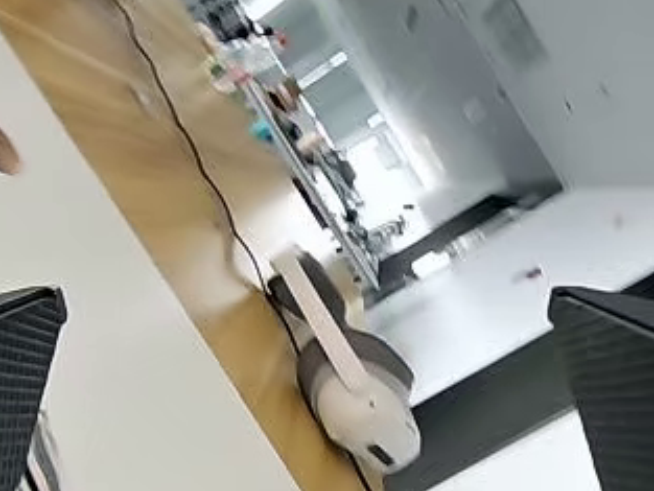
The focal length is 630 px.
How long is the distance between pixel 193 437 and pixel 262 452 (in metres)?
0.10

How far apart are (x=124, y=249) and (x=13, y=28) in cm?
22.5

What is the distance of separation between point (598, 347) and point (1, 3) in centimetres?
57.9

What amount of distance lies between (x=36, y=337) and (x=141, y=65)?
2.838ft

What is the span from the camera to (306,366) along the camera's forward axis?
0.67 meters

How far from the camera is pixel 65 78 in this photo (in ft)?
1.88

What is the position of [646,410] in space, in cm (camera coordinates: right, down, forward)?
(3.9, 2.0, 7.7)

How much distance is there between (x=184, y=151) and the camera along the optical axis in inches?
32.66

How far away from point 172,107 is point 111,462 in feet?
2.31

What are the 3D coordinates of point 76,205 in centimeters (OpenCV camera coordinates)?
(-16.7, -2.6, 42.0)

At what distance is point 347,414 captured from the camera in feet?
2.05

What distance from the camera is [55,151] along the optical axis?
17.22 inches

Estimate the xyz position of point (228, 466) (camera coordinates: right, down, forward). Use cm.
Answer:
(-6.3, 14.3, 40.1)

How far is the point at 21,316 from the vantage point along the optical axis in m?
0.09

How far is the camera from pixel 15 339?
89mm

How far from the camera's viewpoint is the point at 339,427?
632 mm

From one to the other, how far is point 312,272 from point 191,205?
168 mm

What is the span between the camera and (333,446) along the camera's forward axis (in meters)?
0.68
